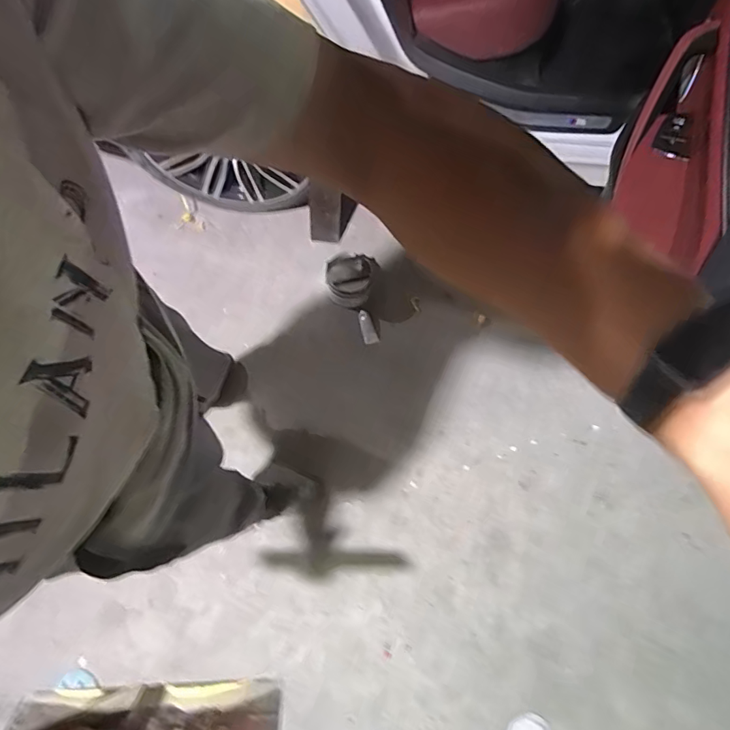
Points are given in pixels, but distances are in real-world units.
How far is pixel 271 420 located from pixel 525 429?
2.505 ft

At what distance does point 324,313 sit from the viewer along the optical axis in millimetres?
1495

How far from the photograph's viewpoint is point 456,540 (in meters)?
1.318

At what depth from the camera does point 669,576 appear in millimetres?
1284

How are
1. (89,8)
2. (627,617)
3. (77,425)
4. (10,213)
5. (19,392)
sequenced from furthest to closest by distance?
(627,617)
(77,425)
(19,392)
(10,213)
(89,8)

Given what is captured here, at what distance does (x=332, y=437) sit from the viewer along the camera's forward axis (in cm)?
138.8

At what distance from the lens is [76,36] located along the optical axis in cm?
18.7

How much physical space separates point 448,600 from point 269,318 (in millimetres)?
967

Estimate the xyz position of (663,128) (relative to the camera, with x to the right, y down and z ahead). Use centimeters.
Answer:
(54.1, -42.8, 84.9)

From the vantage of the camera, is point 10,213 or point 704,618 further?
point 704,618

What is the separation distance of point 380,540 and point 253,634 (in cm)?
41.2

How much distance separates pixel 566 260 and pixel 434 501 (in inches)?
48.36

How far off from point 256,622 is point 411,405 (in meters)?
0.731

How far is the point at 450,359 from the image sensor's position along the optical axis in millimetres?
1452

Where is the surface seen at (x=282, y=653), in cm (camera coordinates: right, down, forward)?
(-21.5, 75.3, 122.1)

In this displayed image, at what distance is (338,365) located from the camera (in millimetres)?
1458

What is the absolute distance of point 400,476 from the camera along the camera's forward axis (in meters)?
1.352

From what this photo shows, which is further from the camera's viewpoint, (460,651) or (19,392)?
(460,651)

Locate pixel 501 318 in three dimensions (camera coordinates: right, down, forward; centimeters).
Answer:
(42.3, -14.4, 144.8)

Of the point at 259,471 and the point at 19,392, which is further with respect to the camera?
the point at 259,471

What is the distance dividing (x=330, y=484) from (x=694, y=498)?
104.8 cm

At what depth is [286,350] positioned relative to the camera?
1.459 metres

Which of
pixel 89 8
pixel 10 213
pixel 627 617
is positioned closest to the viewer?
pixel 89 8
